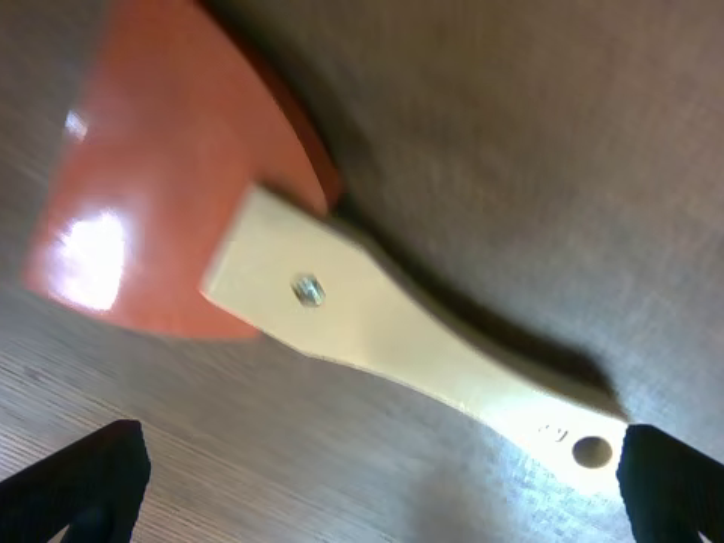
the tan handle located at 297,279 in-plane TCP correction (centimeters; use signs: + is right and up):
-2.2, +1.7
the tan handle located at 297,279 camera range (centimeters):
12.5
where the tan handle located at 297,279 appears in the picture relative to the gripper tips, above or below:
above
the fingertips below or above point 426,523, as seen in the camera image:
above
